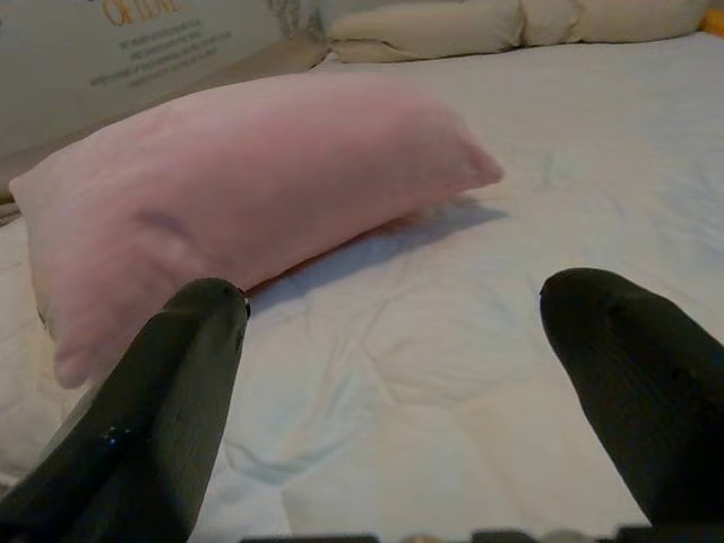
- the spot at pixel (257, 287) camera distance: 39.1cm
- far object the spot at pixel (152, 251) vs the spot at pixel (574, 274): The spot at pixel (152, 251)
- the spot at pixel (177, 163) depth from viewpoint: 31.5cm
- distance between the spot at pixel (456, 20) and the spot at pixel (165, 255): 97.0cm
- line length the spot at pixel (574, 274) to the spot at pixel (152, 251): 28.2cm
